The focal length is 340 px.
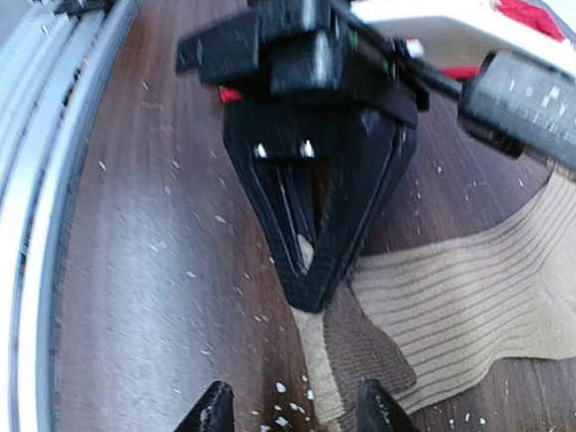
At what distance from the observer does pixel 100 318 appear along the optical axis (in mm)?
136

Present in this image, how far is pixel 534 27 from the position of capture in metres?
0.274

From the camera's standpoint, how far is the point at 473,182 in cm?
19.3

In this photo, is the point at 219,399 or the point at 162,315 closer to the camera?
the point at 219,399

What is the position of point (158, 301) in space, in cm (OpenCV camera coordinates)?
(-5.9, 3.9, 14.4)

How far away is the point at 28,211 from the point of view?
157 mm

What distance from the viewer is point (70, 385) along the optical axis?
0.390 ft

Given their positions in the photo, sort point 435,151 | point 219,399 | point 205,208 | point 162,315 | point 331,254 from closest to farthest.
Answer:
point 219,399, point 331,254, point 162,315, point 205,208, point 435,151

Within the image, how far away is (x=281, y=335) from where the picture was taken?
0.142 metres

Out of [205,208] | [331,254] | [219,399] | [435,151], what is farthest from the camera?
[435,151]

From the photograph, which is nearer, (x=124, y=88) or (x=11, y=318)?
(x=11, y=318)

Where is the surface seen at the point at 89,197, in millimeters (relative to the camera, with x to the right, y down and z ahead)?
(-110, -10, 166)

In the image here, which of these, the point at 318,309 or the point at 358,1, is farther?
the point at 318,309

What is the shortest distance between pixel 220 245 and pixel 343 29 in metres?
0.113

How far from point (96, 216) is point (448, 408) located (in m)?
0.201

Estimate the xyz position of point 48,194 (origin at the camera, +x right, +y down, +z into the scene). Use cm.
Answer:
(-14.0, -1.3, 16.3)

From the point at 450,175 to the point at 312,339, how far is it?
13.2cm

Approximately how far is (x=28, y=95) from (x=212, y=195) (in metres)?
0.188

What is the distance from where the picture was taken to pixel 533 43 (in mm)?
64

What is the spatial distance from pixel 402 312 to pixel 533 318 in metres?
0.084

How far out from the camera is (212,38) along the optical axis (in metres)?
0.094

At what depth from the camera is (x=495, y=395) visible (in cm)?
13.2

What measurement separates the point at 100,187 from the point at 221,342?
0.108 m
